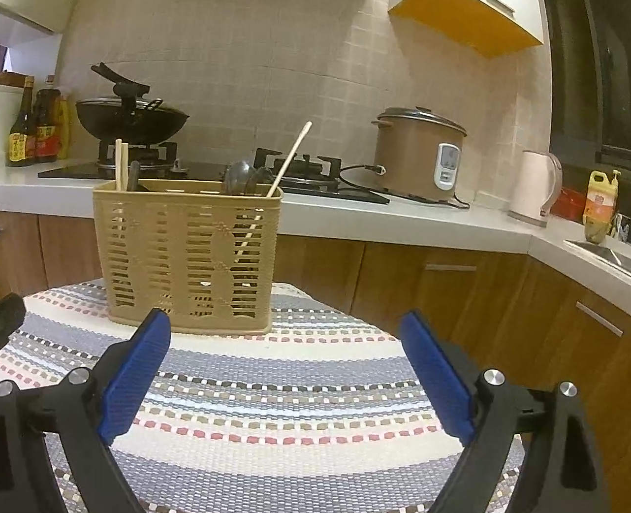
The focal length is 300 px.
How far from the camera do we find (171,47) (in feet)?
2.52

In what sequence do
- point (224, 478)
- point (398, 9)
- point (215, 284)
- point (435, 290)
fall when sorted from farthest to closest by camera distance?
point (398, 9) > point (435, 290) > point (215, 284) > point (224, 478)

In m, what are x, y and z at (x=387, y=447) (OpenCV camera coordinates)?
(0.058, 0.148, 0.196)

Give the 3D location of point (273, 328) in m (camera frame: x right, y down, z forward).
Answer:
(-0.046, 0.081, 0.328)

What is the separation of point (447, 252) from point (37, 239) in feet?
2.63

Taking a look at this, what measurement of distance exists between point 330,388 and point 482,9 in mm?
1155

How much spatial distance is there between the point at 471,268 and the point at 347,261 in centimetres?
29.8

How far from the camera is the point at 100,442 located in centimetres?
4.4

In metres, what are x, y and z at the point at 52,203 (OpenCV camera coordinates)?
(-0.438, -0.080, 0.360)

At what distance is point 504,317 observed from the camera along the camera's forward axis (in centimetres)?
69.3

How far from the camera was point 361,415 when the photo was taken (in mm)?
227

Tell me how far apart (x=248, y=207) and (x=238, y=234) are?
2.7 centimetres

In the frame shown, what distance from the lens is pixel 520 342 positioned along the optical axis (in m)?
0.63

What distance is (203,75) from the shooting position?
0.84m

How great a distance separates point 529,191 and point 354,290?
746mm

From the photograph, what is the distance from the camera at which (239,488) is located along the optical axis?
5.90 inches

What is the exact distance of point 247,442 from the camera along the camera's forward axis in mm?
187

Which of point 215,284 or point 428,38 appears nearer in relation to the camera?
point 215,284

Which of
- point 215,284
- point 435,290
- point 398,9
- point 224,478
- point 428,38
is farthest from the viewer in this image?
point 428,38

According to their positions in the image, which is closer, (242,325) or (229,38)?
(242,325)

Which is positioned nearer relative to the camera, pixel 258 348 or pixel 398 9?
pixel 258 348

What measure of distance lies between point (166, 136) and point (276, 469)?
0.74 metres

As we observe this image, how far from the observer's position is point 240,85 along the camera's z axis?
0.88m
